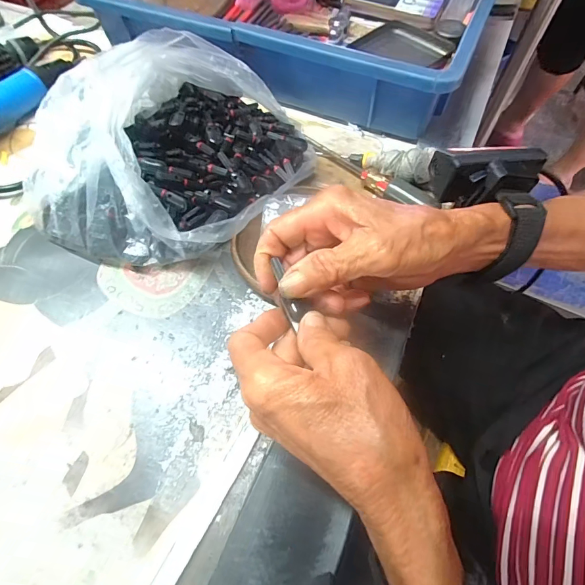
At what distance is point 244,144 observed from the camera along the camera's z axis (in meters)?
0.34

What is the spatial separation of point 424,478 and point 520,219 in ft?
0.54

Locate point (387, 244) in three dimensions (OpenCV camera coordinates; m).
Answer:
(0.048, -0.024, 0.186)

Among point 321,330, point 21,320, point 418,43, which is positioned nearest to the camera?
point 321,330

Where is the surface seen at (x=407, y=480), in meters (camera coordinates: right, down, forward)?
(0.043, 0.071, 0.139)

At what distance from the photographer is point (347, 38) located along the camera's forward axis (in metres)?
0.47

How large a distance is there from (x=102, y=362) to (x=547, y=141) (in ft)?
5.14

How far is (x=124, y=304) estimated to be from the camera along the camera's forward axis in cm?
29.8

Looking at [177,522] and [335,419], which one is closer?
[335,419]

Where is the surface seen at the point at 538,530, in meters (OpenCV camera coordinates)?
(0.167, 0.161, 0.250)

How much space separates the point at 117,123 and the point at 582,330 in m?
0.45

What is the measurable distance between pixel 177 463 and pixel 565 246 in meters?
0.29

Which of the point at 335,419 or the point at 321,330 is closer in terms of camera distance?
the point at 335,419

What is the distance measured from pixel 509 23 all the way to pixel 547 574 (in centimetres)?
60.0

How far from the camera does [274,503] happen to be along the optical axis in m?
0.22

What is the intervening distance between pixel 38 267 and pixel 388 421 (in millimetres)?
315

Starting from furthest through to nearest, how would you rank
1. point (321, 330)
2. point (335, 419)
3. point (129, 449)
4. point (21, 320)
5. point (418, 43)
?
point (418, 43)
point (21, 320)
point (129, 449)
point (321, 330)
point (335, 419)

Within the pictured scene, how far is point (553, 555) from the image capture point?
0.24m

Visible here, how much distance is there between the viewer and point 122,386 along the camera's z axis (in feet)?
0.87

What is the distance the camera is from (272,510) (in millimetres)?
216

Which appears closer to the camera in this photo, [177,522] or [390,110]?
[177,522]

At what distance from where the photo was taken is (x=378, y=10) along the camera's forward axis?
47.1cm

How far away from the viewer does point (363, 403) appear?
0.15 metres
